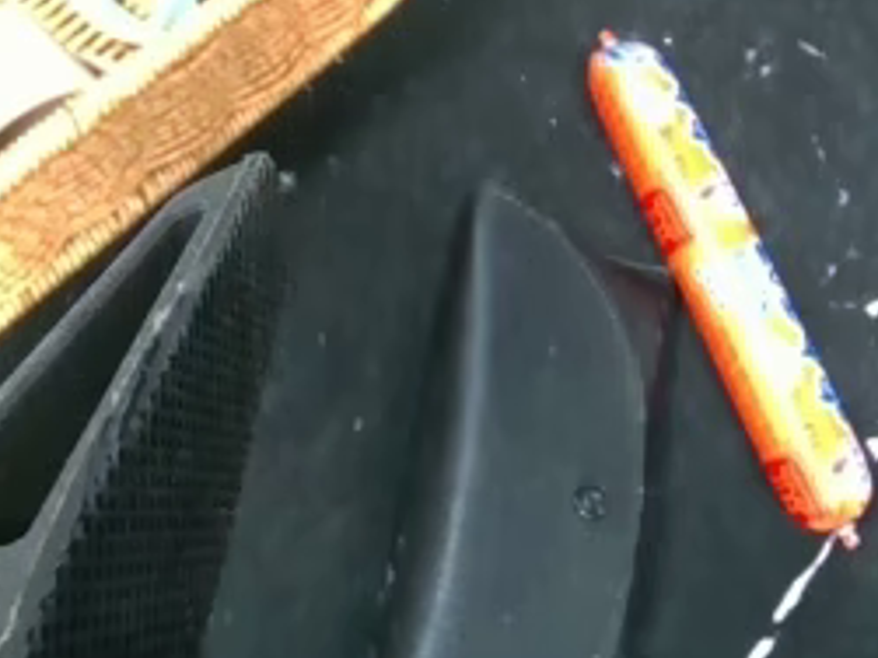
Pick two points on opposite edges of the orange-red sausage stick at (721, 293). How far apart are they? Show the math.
Actual size: about 2.7 cm
Edges: (690, 309), (772, 269)
Size in pixels = sqrt((772 - 690)^2 + (309 - 269)^2) = 91 px
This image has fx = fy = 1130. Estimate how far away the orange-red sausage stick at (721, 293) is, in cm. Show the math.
Depth = focal length * actual size / size in pixels = 1130 * 2.7 / 91 = 33.5 cm
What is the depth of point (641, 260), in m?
0.360
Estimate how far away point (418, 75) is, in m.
0.375
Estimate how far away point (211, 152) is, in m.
0.350
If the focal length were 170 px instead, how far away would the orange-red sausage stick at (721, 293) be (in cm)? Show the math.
Depth = focal length * actual size / size in pixels = 170 * 2.7 / 91 = 5.0 cm
